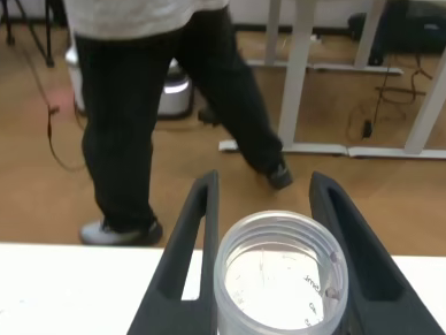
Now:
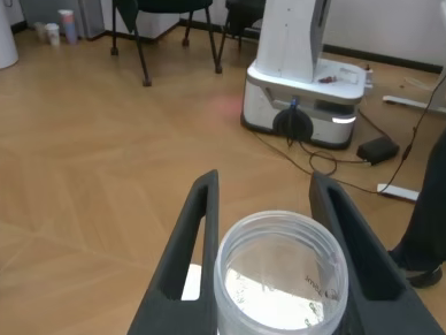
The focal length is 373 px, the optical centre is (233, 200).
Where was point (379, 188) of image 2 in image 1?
[221, 146]
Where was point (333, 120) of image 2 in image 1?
[166, 90]
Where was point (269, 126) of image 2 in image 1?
hidden
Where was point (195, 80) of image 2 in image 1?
[26, 77]
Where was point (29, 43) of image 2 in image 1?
out of view
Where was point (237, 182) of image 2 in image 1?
[77, 172]
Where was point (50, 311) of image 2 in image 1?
out of view
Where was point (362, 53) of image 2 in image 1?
hidden
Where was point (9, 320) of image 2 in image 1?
out of view
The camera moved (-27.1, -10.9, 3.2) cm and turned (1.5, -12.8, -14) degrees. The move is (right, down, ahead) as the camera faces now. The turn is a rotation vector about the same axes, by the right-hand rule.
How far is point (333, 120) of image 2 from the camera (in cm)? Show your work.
In image 1: (166, 90)
Lens distortion: small
With the camera's turn undone = (166, 90) rotated by (-1.5, 12.8, 14) degrees = (276, 99)
Shift in x = 276 - 333 = -57 px
Pixels from centre = 276 - 233 = 43 px
Depth = (focal length · move right - pixels from centre · move ahead) / shift = (373 · (-27.1) - 43 · 3.2) / (-57) = (-10108.3 - 137.6) / (-57) = -10245.9 / (-57) = 179.8 cm
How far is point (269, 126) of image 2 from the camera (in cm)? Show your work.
In image 1: hidden, so can't triangulate
Depth by eye ≈ 190.3 cm
